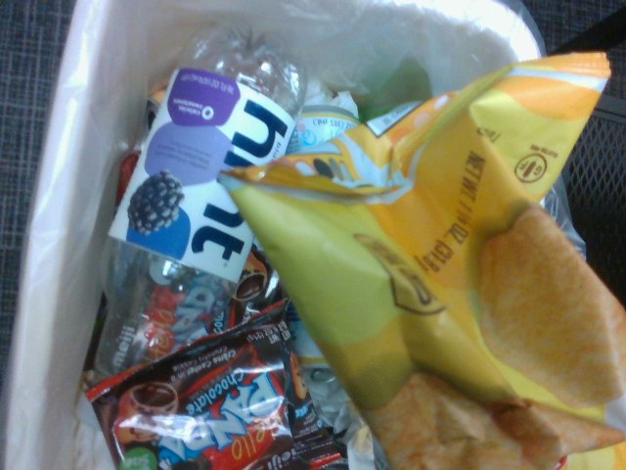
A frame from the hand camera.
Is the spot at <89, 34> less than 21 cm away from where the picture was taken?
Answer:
no
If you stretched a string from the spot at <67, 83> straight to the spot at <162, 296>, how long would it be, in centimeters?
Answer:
12.6
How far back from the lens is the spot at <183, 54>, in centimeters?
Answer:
34.0
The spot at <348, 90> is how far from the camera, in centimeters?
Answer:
39.4
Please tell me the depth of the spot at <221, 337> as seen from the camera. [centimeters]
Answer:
32.4
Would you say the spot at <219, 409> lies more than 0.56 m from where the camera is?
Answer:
no
